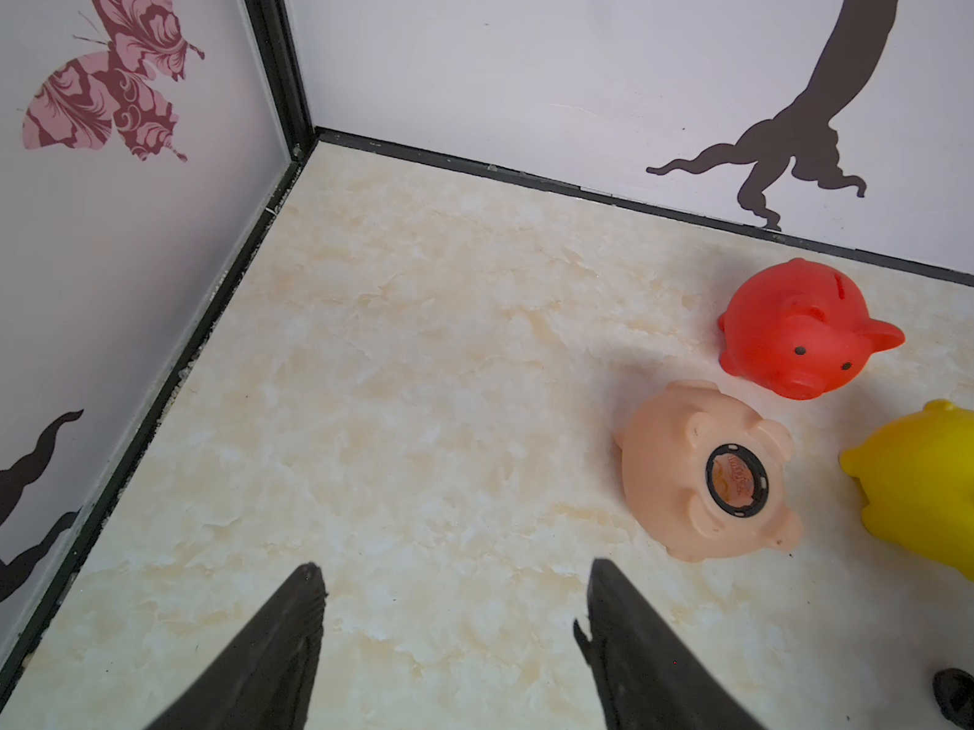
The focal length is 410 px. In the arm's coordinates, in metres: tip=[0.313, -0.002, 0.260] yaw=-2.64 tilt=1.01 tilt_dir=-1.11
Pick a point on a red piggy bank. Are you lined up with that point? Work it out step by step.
Red piggy bank: at (800, 331)
Going straight down, the gripper lands at: (430, 606)
Error right in the image ~ 0.299 m
Error up in the image ~ 0.183 m
Image right, in the arm's axes = (cos(yaw), sin(yaw)) = (cos(-2.64), sin(-2.64)) = (-0.877, -0.481)
Image up, in the arm's axes = (-sin(yaw), cos(yaw)) = (0.481, -0.877)
Move = error right * image right + error up * image up = 0.299 * (-0.877, -0.481) + 0.183 * (0.481, -0.877) = (-0.174, -0.304) m
Goal = tip + move = (0.313, -0.002) + (-0.174, -0.304) = (0.139, -0.306) m
Distance to move = sqrt((-0.174)**2 + (-0.304)**2) = 0.350 m
Lined up (within 0.02 m)? 0.350 >= 0.02, so no
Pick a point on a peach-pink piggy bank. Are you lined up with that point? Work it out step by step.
Peach-pink piggy bank: at (706, 456)
Going straight down, the gripper lands at: (430, 606)
Error right in the image ~ 0.179 m
Error up in the image ~ 0.080 m
Image right, in the arm's axes = (cos(yaw), sin(yaw)) = (cos(-2.64), sin(-2.64)) = (-0.877, -0.481)
Image up, in the arm's axes = (-sin(yaw), cos(yaw)) = (0.481, -0.877)
Move = error right * image right + error up * image up = 0.179 * (-0.877, -0.481) + 0.080 * (0.481, -0.877) = (-0.119, -0.156) m
Goal = tip + move = (0.313, -0.002) + (-0.119, -0.156) = (0.194, -0.158) m
Distance to move = sqrt((-0.119)**2 + (-0.156)**2) = 0.196 m
Lined up (within 0.02 m)? 0.196 >= 0.02, so no
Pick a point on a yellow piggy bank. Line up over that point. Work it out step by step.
Yellow piggy bank: at (936, 493)
Going straight down, the gripper lands at: (430, 606)
Error right in the image ~ 0.373 m
Error up in the image ~ 0.067 m
Image right, in the arm's axes = (cos(yaw), sin(yaw)) = (cos(-2.64), sin(-2.64)) = (-0.877, -0.481)
Image up, in the arm's axes = (-sin(yaw), cos(yaw)) = (0.481, -0.877)
Move = error right * image right + error up * image up = 0.373 * (-0.877, -0.481) + 0.067 * (0.481, -0.877) = (-0.295, -0.238) m
Goal = tip + move = (0.313, -0.002) + (-0.295, -0.238) = (0.018, -0.240) m
Distance to move = sqrt((-0.295)**2 + (-0.238)**2) = 0.379 m
Lined up before moving (within 0.02 m)? 0.379 >= 0.02, so no
